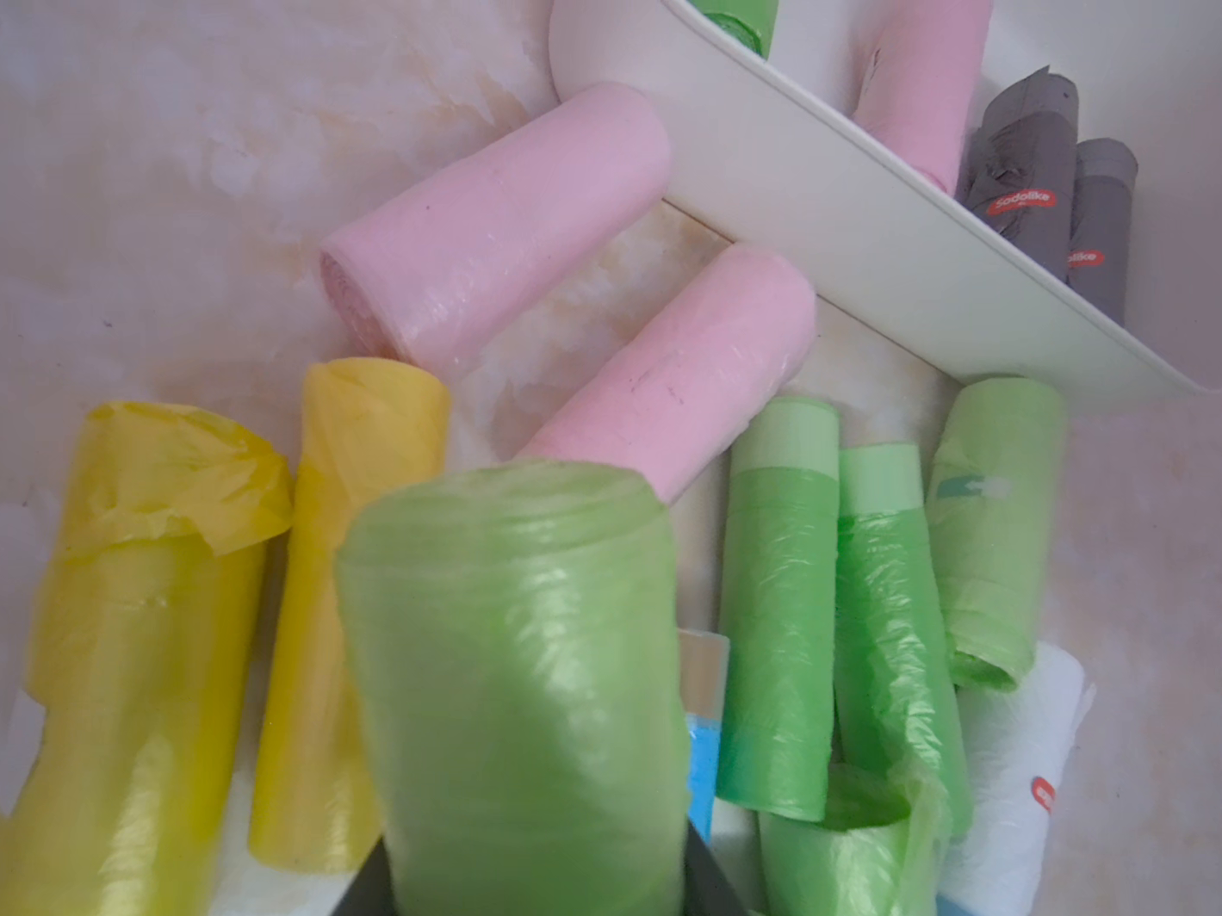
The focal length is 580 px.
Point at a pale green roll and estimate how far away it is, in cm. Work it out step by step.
Position in the image: (998, 461)
Edge pixels: (964, 685), (1010, 378)
Apparent span = √((1010 − 964)² + (685 − 378)²) = 310 px
Physical span ≈ 13.6 cm
Distance from the camera = focal length × physical span / apparent span = 580 × 13.6 / 310 = 25.4 cm
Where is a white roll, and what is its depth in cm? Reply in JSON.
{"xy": [1020, 726], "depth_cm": 24.3}
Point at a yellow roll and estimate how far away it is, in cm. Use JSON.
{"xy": [102, 837], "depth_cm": 13.0}
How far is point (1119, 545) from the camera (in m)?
0.35
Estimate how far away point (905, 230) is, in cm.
22.5
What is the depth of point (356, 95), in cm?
22.0
